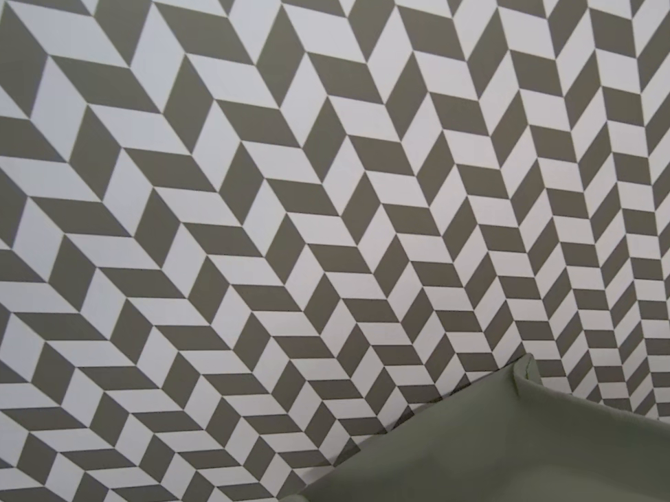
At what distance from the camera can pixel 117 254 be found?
296 millimetres

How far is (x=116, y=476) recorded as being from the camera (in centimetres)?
35.9

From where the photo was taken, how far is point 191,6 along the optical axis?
0.250m

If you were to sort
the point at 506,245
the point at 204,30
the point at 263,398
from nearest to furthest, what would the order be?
the point at 204,30, the point at 506,245, the point at 263,398

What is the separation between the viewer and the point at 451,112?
0.890 feet

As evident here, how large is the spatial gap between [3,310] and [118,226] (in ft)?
0.264

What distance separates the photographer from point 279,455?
0.362 metres

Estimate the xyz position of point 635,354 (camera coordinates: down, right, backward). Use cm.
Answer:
(8.2, 25.8, -34.6)

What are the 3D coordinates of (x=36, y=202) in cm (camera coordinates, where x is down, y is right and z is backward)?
(-2.0, -14.5, -28.3)

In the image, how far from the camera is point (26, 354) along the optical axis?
31.8 centimetres

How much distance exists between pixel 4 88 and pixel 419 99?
0.635 ft

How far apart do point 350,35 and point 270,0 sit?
0.128 feet

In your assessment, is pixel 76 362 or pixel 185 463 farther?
pixel 185 463

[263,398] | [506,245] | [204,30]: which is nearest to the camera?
[204,30]

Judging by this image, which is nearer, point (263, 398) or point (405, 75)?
point (405, 75)

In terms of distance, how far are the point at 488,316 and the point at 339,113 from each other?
16.9 centimetres

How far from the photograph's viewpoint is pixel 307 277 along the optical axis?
30.8cm

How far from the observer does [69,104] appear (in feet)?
0.870

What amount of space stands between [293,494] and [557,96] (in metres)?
0.318

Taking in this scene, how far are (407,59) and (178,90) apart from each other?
0.116 meters

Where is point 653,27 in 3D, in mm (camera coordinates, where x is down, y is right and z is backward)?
(-126, 189, -254)

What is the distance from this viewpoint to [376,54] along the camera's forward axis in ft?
0.848
